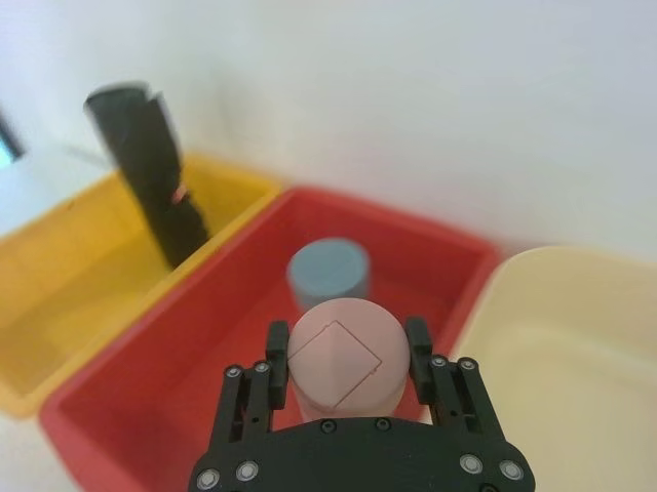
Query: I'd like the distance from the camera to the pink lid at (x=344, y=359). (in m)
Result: 0.157 m
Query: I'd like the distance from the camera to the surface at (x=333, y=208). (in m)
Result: 0.372 m
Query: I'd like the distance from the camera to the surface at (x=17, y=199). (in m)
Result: 0.565 m
